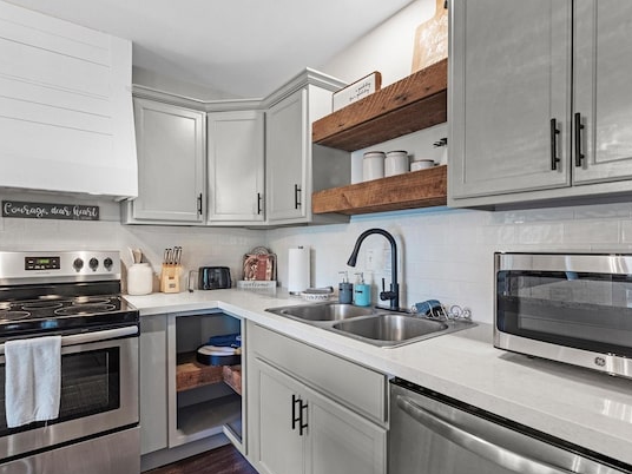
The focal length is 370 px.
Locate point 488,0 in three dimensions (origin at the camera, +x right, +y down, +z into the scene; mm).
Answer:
(580, -791, 1231)

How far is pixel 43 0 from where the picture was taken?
77.0 inches

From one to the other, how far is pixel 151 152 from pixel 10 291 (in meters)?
1.12

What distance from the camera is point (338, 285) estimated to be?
7.28 ft

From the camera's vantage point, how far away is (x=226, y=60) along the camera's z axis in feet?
8.36

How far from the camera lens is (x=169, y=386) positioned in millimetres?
2085

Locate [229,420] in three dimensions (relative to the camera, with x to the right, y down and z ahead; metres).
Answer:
(-0.55, 1.17, 2.33)

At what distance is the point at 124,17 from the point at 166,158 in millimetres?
799

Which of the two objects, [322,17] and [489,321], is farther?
[322,17]

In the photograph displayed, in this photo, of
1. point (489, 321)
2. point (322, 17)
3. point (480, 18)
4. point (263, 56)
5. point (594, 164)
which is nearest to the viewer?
point (594, 164)

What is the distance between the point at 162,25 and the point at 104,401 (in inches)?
81.0

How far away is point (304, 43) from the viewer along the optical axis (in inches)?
91.8

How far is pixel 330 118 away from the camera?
2.00m

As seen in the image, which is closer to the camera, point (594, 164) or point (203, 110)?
point (594, 164)

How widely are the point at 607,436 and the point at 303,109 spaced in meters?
1.98

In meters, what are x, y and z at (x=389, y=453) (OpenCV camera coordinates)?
(0.23, 0.67, 1.12)

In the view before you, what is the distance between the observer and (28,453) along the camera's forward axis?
1.64 meters

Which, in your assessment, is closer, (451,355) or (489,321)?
(451,355)

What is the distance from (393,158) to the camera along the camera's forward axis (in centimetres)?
180

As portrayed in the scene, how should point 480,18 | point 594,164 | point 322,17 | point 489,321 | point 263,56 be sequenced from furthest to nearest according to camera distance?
point 263,56 > point 322,17 > point 489,321 > point 480,18 > point 594,164

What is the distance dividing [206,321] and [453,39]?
235 cm

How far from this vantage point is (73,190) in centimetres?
206

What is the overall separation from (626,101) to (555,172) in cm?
23
